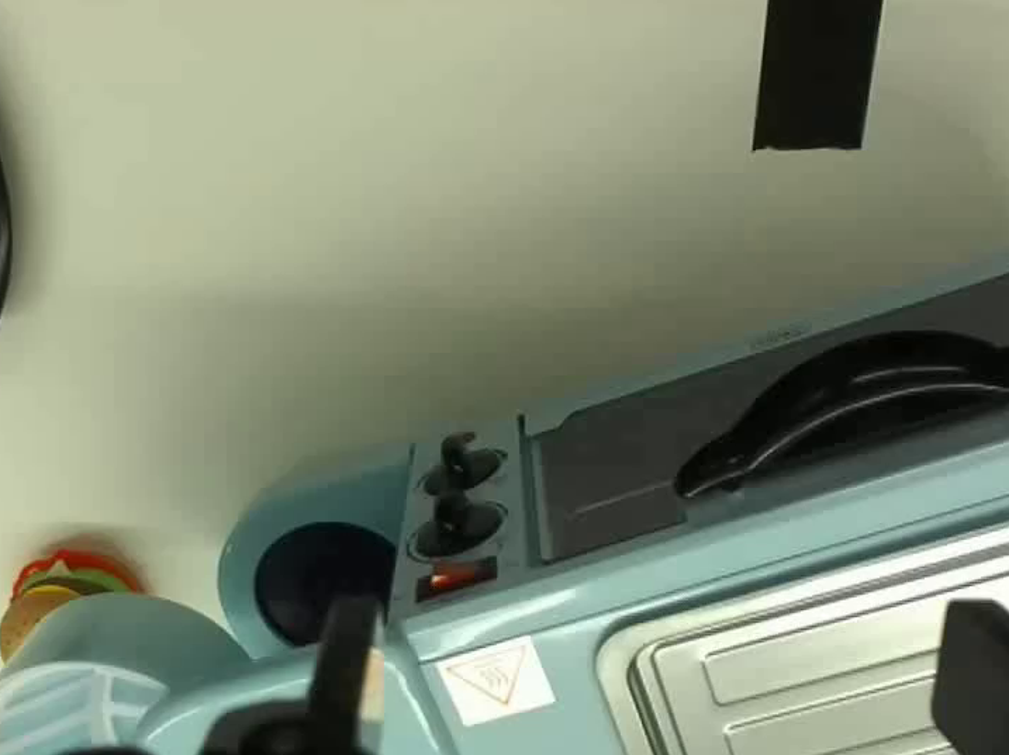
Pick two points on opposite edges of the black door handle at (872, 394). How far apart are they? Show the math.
True size ≈ 3.5 cm
Opposite edges: (856, 341), (886, 439)
Size in the image = √((886 - 856)² + (439 - 341)²) = 102 px
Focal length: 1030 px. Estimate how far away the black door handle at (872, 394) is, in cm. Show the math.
Distance = focal length · true size / size in the image = 1030 · 3.5 / 102 = 35.3 cm
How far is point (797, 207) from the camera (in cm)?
49.1
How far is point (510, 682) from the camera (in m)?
0.38
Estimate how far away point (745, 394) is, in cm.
43.6
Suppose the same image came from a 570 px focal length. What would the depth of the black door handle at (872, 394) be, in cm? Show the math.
Distance = focal length · true size / size in the image = 570 · 3.5 / 102 = 19.6 cm
